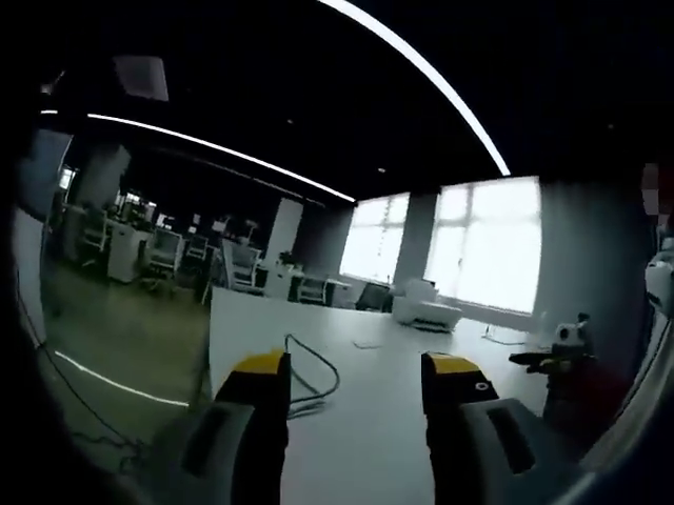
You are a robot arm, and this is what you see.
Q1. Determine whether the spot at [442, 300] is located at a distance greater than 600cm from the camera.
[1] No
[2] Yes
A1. 1

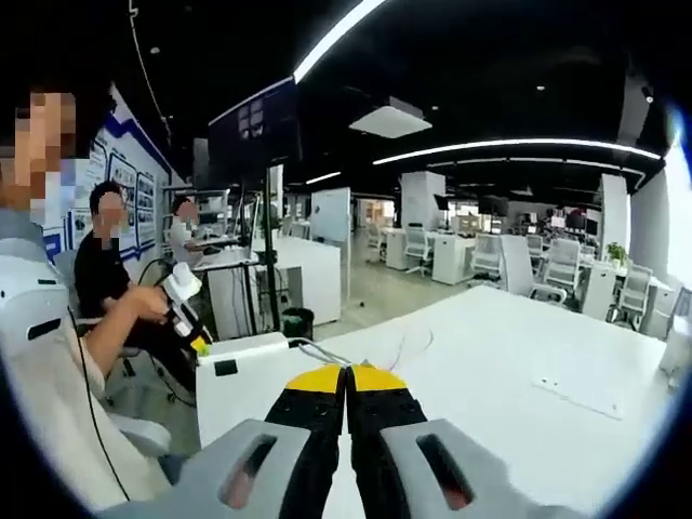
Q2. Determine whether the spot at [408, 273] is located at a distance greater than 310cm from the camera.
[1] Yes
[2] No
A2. 1

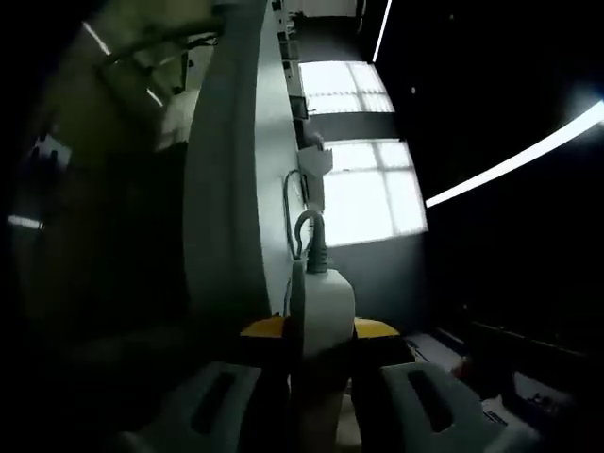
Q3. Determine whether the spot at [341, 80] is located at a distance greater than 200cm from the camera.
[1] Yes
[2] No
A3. 1

